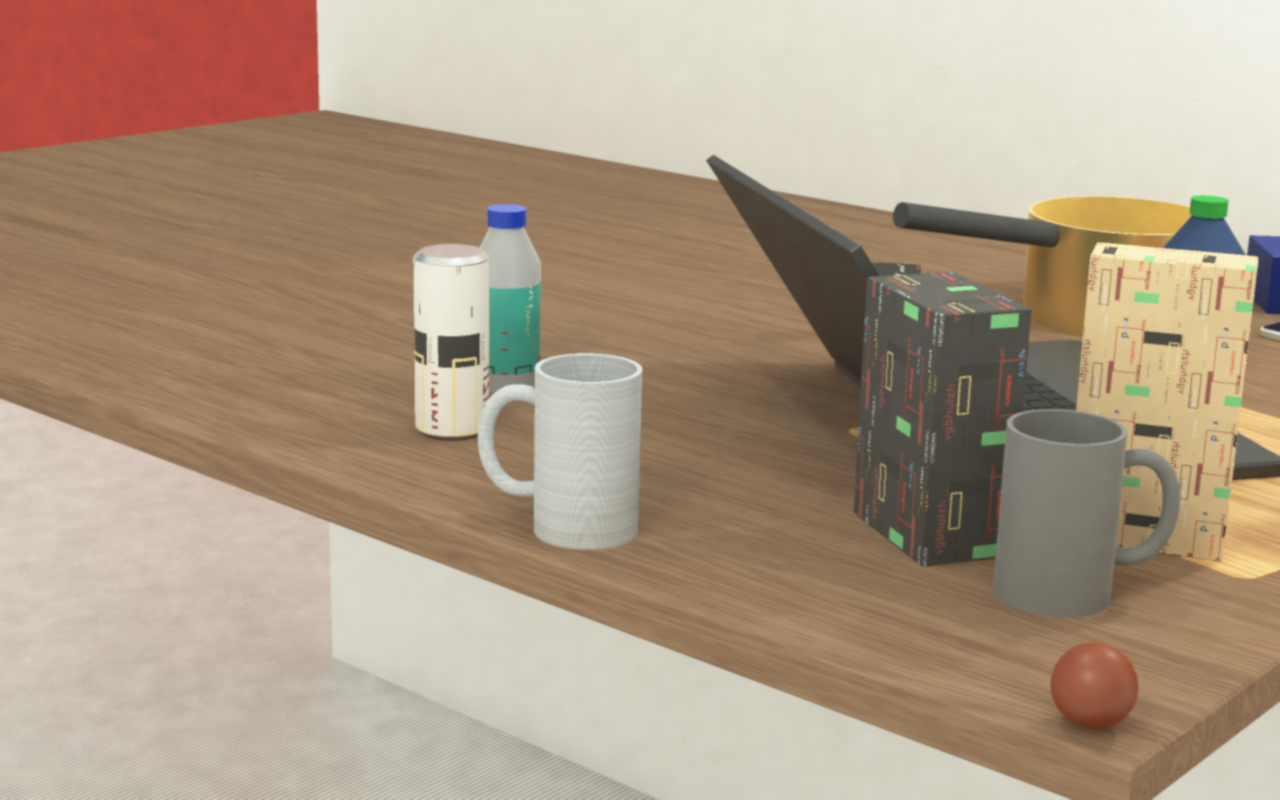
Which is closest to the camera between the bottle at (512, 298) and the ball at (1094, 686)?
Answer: the ball
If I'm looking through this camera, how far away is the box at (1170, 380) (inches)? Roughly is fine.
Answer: about 47 inches
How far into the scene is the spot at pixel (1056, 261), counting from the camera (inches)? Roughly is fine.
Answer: about 68 inches
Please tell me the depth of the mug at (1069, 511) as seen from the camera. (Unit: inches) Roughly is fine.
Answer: about 44 inches
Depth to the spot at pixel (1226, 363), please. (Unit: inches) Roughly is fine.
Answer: about 47 inches
